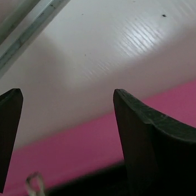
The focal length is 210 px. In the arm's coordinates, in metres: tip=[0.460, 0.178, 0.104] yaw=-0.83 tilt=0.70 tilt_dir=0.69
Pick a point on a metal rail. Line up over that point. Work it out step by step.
Metal rail: at (34, 21)
Spot straight below the gripper: (63, 68)
Offset right in the image ≈ -0.030 m
Offset up in the image ≈ 0.050 m
Image right, in the arm's axes = (cos(yaw), sin(yaw)) = (cos(-0.83), sin(-0.83)) = (0.675, -0.738)
Image up, in the arm's axes = (-sin(yaw), cos(yaw)) = (0.738, 0.675)
Move = offset right × image right + offset up × image up = -0.030 × (0.675, -0.738) + 0.050 × (0.738, 0.675) = (0.017, 0.056) m
New position = tip + move = (0.460, 0.178) + (0.017, 0.056) = (0.477, 0.234) m
Length of the move = √(0.017² + 0.056²) = 0.059 m
Already lined up (within 0.02 m)? 0.059 ≥ 0.02, so no
